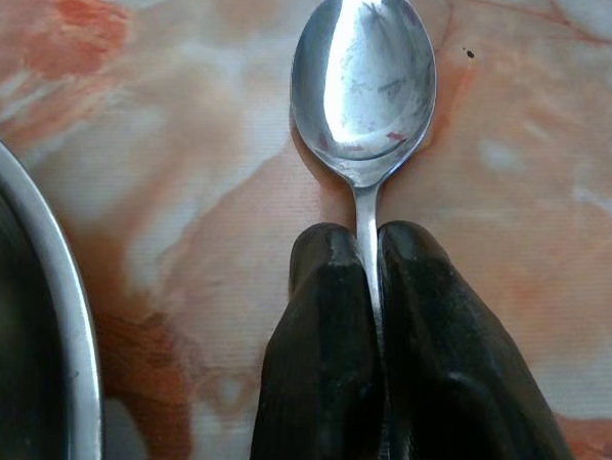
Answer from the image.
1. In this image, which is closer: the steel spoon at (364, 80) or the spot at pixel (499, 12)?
The steel spoon at (364, 80)
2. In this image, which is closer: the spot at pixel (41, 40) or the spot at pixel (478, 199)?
The spot at pixel (478, 199)
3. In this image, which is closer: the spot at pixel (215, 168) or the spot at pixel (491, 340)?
The spot at pixel (491, 340)
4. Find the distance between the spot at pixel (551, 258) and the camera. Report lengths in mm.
About 106 mm
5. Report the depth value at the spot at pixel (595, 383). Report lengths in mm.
About 93 mm
